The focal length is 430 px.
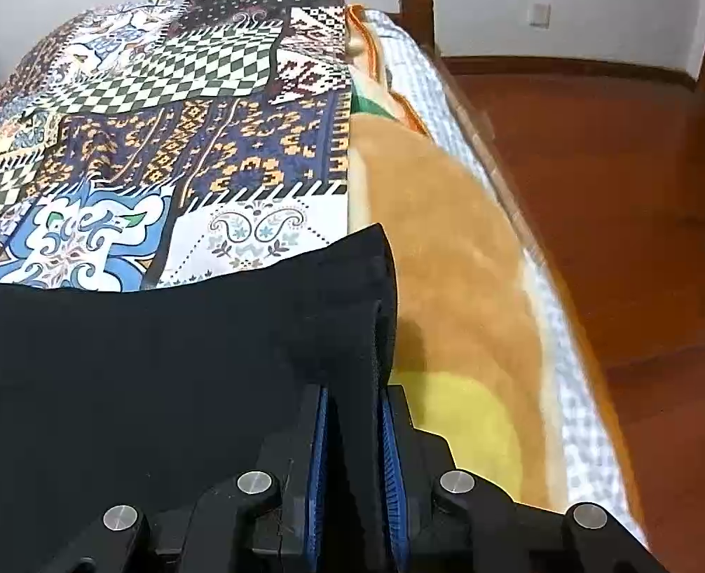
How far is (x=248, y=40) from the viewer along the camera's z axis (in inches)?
16.63

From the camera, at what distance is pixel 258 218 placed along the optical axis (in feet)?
0.750

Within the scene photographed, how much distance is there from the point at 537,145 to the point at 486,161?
841 millimetres

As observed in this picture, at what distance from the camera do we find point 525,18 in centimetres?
130.6

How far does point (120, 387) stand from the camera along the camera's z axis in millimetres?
152

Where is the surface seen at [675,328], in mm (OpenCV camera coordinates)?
(689, 85, 734)

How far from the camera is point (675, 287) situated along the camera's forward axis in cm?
79.6

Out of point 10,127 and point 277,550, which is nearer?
point 277,550

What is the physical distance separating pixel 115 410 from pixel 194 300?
0.058 metres

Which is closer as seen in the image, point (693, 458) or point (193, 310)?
point (193, 310)

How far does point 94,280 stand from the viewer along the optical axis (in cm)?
21.4

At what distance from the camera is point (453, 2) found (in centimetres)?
126.8

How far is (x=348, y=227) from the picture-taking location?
22.0cm

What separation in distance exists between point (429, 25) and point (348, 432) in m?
0.882

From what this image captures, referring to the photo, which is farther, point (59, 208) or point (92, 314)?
point (59, 208)

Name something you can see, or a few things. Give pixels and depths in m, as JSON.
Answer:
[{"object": "fuzzy orange blanket", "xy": [453, 223], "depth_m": 0.238}]

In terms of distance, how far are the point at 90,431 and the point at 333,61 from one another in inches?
14.33

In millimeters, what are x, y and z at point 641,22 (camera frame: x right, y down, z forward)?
(1207, -1110, 1253)
